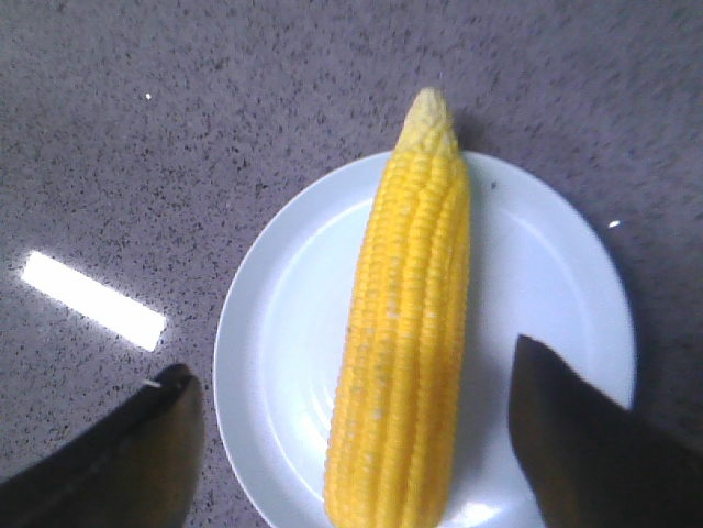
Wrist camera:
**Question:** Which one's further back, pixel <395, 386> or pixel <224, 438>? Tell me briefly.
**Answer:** Probably pixel <224, 438>.

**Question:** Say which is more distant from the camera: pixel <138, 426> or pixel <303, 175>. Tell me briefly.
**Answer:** Pixel <303, 175> is more distant.

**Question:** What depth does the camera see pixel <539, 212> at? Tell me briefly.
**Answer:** Looks like 22.7cm.

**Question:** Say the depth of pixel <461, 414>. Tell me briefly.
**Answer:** 23.0cm from the camera.

